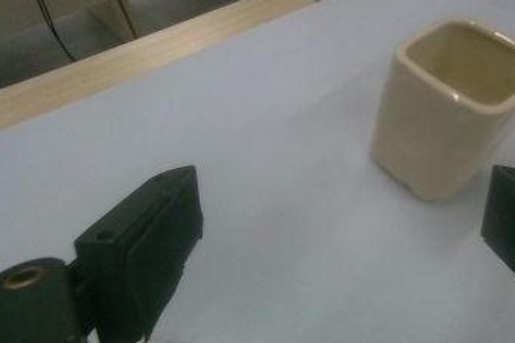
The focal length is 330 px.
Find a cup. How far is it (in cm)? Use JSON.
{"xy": [457, 105], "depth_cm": 18.6}
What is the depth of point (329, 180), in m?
0.275
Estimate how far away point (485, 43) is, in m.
0.231
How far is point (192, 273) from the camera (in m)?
0.227
